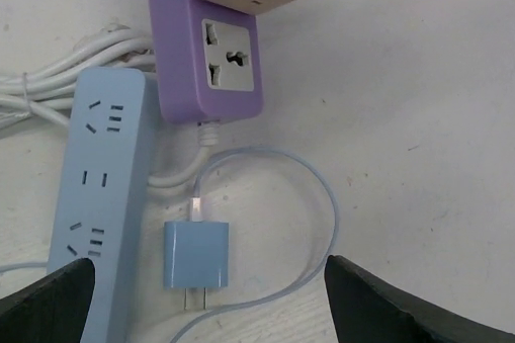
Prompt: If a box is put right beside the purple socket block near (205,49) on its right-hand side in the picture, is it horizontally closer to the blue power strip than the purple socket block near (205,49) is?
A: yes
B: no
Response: B

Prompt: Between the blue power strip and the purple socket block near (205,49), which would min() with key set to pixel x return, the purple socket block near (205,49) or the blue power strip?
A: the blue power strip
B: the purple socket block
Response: A

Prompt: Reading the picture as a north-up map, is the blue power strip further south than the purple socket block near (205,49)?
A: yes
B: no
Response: A

